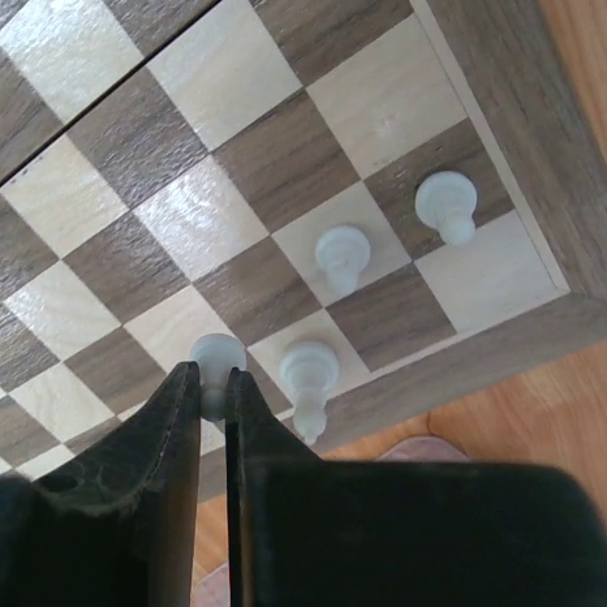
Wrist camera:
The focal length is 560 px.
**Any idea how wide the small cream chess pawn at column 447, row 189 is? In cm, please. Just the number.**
1.5

